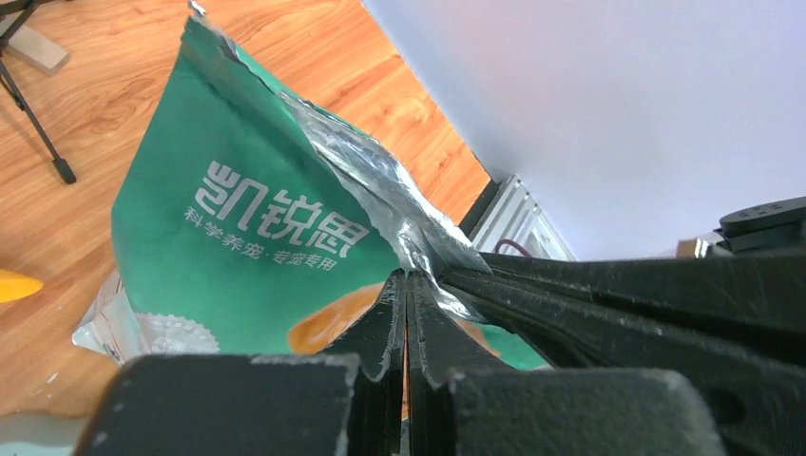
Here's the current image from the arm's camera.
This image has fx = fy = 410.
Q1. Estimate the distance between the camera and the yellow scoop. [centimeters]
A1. 29

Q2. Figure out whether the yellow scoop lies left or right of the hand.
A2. left

